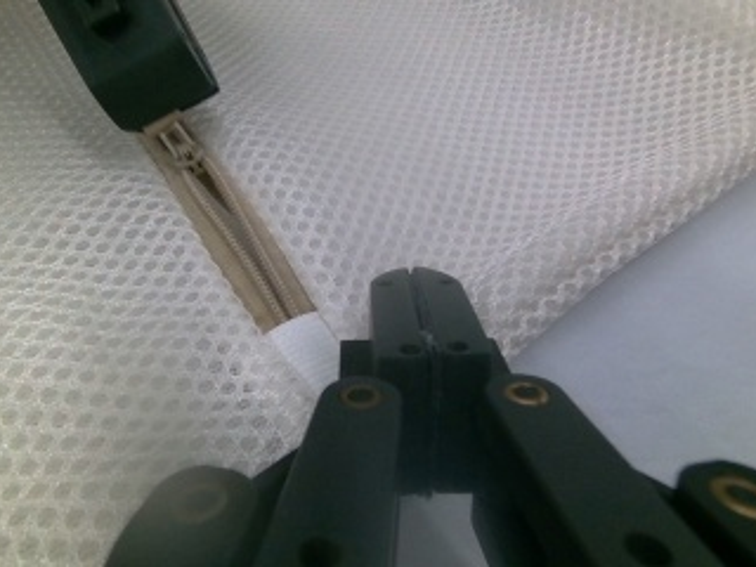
measured depth of the beige zipper (cm) = 10.9
the beige zipper real width (cm) = 1.3
